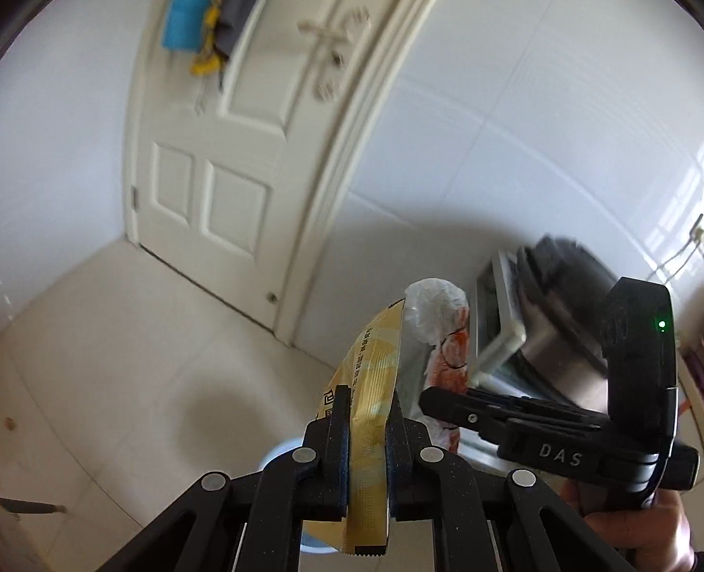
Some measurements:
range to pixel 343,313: 102 centimetres
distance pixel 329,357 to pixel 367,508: 109 centimetres
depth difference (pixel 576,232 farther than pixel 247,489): 54 centimetres
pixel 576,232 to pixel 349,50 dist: 70 centimetres
